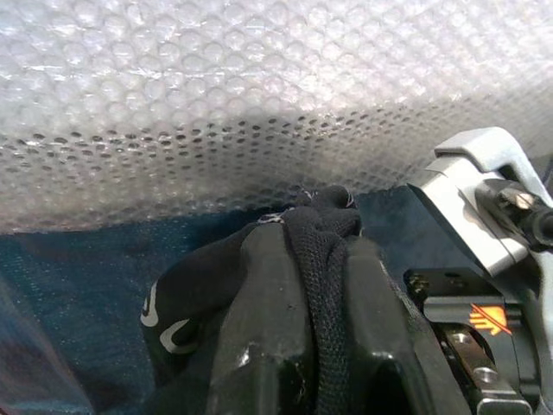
Say the depth of the spot at pixel x=92, y=206. A rough figure will do.
Answer: 19 cm from the camera.
The spot at pixel x=392, y=100 is how far from the camera? A rough figure will do.
Answer: Estimated at 19 cm.
Taking 4.6 cm as the threshold, is the spot at pixel x=524, y=213 beyond it from the camera? (yes/no)
Answer: Yes.
Find the real distance, not the image one, between the spot at pixel x=487, y=281 and the spot at pixel x=524, y=213. A rough figure will do.
Answer: Around 4 cm, point to point.
how much further back is the spot at pixel x=225, y=133 compared to the spot at pixel x=258, y=24
A rough figure will do.
Answer: Around 3 cm, I think.
From this vantage point, how far off is the spot at pixel x=477, y=158? A rough figure will do.
Answer: Roughly 11 cm from the viewpoint.
